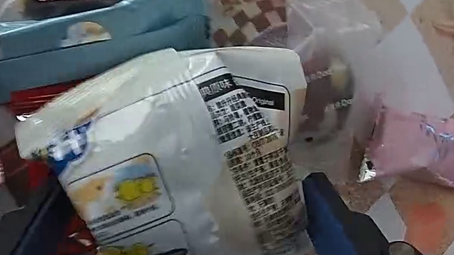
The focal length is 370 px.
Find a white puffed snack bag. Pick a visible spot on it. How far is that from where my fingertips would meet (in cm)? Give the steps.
Where the fingertips would meet: at (187, 179), depth ≈ 12.9 cm
White puffed snack bag: at (182, 183), depth ≈ 8.9 cm
Ahead = object depth − fingertip depth = 8.9 − 12.9 = -4.0 cm
Right of the fingertips ≈ -0.2 cm
Down from the fingertips ≈ -1.0 cm
Total distance = √(ahead² + right² + down²) = √((-4.0)² + (-0.2)² + (-1.0)²) = 4.1 cm
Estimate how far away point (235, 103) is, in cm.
9.7
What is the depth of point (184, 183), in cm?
8.9
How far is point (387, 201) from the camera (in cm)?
15.5
